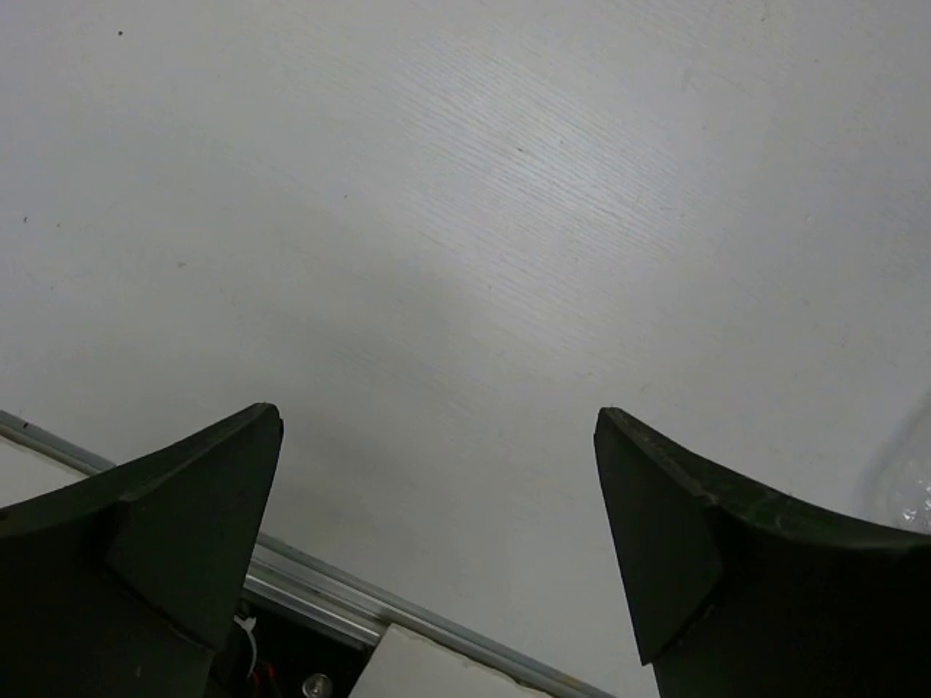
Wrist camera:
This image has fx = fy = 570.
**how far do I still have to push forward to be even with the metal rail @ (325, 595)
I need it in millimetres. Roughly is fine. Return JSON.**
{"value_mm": 34}

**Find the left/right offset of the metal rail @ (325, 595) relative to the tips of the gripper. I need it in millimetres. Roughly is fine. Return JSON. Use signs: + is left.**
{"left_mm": 82}

